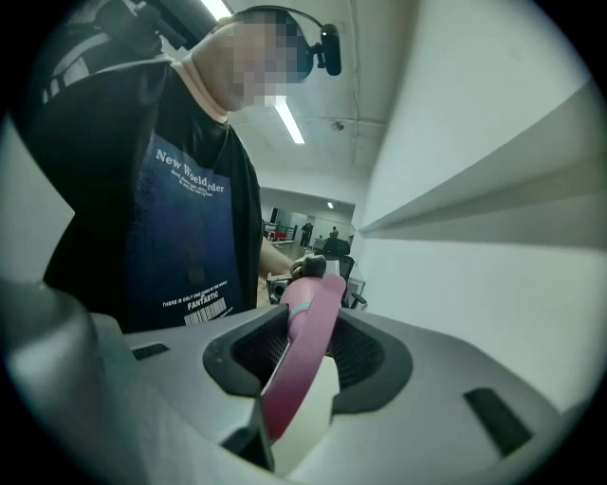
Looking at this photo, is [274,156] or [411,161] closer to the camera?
[411,161]

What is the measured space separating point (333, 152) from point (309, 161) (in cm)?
73.9

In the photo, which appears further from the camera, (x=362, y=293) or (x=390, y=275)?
(x=362, y=293)

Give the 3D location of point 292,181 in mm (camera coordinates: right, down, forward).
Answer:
(-420, -1672, 3873)

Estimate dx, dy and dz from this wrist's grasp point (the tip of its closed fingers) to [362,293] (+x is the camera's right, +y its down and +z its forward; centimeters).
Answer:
(76.2, 67.1, 171.4)

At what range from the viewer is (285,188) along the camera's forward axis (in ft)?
12.858

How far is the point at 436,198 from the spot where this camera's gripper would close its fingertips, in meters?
0.735

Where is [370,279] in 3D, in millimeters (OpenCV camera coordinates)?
(784, 496, 1669)

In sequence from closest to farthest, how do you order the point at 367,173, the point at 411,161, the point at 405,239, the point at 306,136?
the point at 411,161, the point at 405,239, the point at 306,136, the point at 367,173

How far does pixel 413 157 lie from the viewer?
60.8cm

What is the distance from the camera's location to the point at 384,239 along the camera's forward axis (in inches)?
61.27

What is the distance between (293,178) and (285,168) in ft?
1.377

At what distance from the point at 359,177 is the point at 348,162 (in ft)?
1.659

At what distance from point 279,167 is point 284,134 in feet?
3.161

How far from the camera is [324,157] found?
353.6cm

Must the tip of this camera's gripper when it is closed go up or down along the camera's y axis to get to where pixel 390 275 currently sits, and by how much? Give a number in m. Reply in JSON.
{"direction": "down", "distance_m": 0.246}

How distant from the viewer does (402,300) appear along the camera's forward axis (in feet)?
2.502

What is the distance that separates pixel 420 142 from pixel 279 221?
4910 millimetres

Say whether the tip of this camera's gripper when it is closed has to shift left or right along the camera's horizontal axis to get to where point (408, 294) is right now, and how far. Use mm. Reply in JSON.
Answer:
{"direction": "right", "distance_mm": 610}

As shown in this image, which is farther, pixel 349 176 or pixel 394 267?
pixel 349 176

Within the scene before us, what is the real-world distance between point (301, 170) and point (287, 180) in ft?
1.571

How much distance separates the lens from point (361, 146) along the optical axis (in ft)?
8.652

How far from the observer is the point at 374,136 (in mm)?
2243

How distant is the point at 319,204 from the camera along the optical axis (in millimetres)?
4584

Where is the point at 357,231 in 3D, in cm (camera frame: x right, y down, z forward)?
(122.3, -21.4, 341.8)

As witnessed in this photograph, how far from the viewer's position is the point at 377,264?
5.078ft

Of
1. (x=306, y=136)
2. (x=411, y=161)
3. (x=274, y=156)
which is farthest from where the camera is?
(x=274, y=156)
